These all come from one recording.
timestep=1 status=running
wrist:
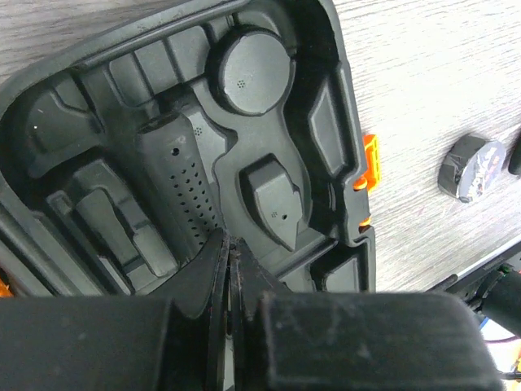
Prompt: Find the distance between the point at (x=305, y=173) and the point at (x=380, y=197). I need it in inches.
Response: 4 in.

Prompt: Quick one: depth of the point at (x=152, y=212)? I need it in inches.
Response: 6 in.

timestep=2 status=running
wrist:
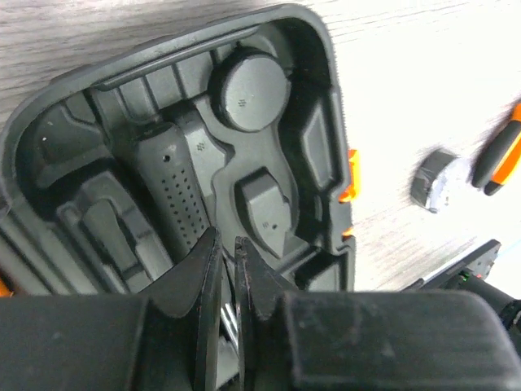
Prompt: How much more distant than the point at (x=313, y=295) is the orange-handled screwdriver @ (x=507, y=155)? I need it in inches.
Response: 13 in.

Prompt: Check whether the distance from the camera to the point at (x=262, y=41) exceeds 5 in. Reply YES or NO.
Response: YES.

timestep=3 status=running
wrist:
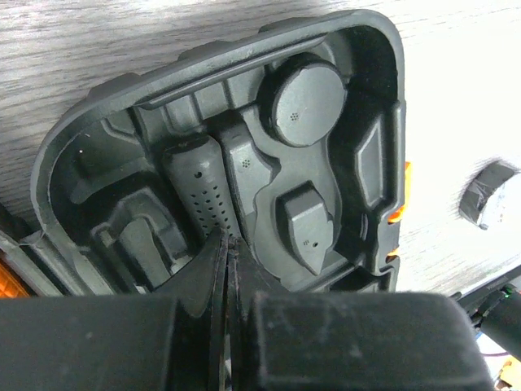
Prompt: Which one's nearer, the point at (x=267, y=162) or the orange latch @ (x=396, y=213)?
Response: The point at (x=267, y=162).

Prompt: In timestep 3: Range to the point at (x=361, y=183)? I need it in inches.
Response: 7 in.

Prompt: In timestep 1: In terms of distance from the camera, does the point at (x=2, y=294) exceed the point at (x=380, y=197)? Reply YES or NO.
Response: NO.

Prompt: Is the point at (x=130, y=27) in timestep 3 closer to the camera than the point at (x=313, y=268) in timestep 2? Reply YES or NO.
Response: YES.

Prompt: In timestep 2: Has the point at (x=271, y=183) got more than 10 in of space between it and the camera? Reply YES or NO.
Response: NO.

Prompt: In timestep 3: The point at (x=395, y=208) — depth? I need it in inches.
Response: 7 in.

